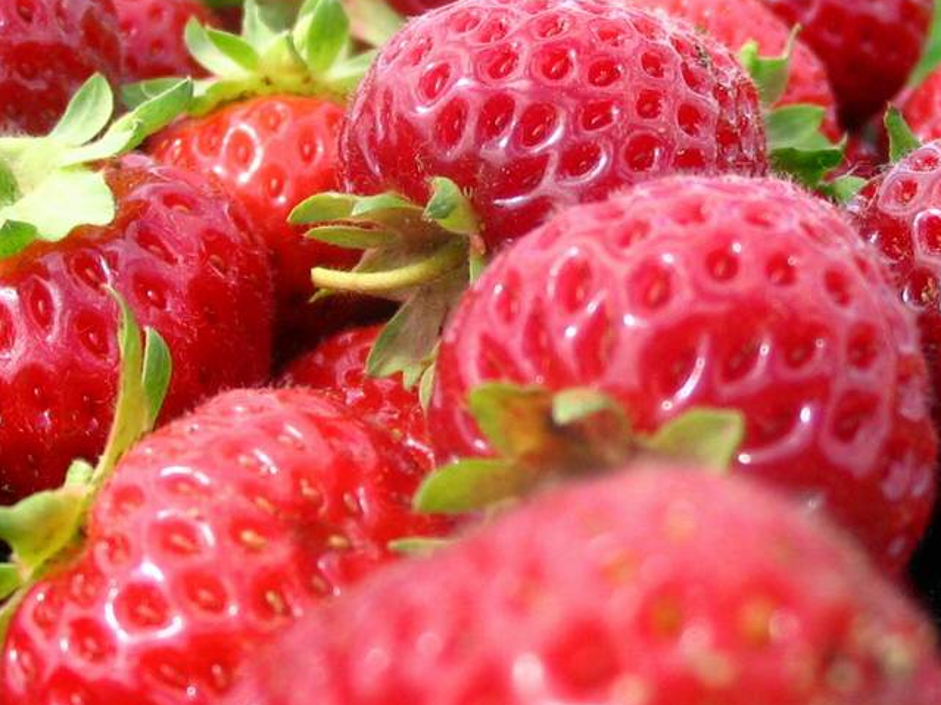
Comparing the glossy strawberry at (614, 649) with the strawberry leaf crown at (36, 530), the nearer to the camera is the glossy strawberry.
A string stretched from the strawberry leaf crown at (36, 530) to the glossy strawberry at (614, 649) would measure 5.4 cm.
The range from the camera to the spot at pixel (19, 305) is 17.8 cm.
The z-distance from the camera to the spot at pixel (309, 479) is 15.9 cm.
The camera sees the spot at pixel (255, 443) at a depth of 16.1 cm.
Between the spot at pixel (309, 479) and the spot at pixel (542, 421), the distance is 2.2 cm.
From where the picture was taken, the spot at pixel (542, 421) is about 14.3 cm away.
